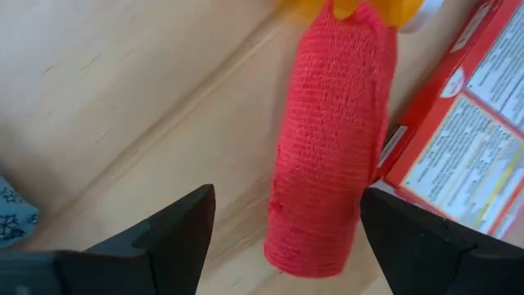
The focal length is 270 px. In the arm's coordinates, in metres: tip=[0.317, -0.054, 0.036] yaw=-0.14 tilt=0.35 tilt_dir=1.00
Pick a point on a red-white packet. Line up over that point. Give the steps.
Red-white packet: at (467, 140)
Where the gripper would land: (286, 194)
Error right in the picture ≈ 0.094 m
Error up in the picture ≈ 0.023 m
Picture right, in the arm's axes = (cos(yaw), sin(yaw)) = (cos(-0.14), sin(-0.14)) = (0.990, -0.140)
Picture up, in the arm's axes = (-sin(yaw), cos(yaw)) = (0.140, 0.990)
Move = error right × picture right + error up × picture up = 0.094 × (0.990, -0.140) + 0.023 × (0.140, 0.990) = (0.096, 0.010) m
Target = tip + move = (0.317, -0.054) + (0.096, 0.010) = (0.413, -0.044) m
Distance to move = √(0.096² + 0.010²) = 0.097 m
Lined up already (within 0.02 m)? 0.097 ≥ 0.02, so no
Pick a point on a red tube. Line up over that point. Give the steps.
Red tube: at (332, 140)
Where the gripper would land: (286, 194)
Error right in the picture ≈ 0.017 m
Error up in the picture ≈ 0.024 m
Picture right, in the arm's axes = (cos(yaw), sin(yaw)) = (cos(-0.14), sin(-0.14)) = (0.990, -0.140)
Picture up, in the arm's axes = (-sin(yaw), cos(yaw)) = (0.140, 0.990)
Move = error right × picture right + error up × picture up = 0.017 × (0.990, -0.140) + 0.024 × (0.140, 0.990) = (0.020, 0.021) m
Target = tip + move = (0.317, -0.054) + (0.020, 0.021) = (0.337, -0.033) m
Distance to move = √(0.020² + 0.021²) = 0.029 m
Lined up already (within 0.02 m)? 0.029 ≥ 0.02, so no
